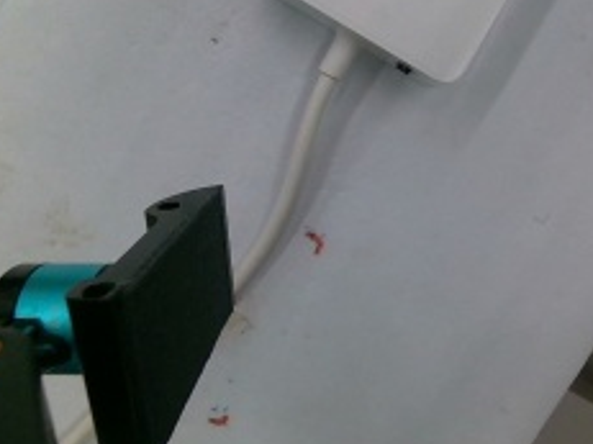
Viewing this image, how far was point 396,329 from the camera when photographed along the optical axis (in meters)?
0.254

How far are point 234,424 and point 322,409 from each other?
0.041 metres

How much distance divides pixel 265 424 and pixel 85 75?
0.563 feet

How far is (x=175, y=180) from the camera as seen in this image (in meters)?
0.244

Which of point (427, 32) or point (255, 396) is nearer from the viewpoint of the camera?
point (427, 32)

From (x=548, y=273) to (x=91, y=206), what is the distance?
0.203 meters

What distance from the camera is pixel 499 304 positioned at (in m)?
0.249

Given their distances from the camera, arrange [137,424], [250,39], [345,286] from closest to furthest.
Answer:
[137,424]
[250,39]
[345,286]

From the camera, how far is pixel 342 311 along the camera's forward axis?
25.3cm

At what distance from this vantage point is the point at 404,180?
239 millimetres

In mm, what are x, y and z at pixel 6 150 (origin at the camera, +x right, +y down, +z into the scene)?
(-116, -29, 244)

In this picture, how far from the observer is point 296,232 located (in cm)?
24.6

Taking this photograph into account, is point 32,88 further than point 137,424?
Yes

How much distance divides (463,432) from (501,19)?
0.193 meters

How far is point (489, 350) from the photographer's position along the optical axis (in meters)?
0.254

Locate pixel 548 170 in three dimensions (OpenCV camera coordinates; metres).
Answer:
(0.112, -0.023, 0.234)

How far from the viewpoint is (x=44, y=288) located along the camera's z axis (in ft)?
0.283

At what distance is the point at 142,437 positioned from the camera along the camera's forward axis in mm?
79

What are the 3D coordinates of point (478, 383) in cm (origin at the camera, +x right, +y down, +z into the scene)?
(8.8, 7.8, 25.8)

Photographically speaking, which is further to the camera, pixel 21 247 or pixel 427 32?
pixel 21 247

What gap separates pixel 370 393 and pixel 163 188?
0.132m

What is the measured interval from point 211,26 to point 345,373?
16.2 cm

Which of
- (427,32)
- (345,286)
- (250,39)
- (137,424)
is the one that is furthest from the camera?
(345,286)
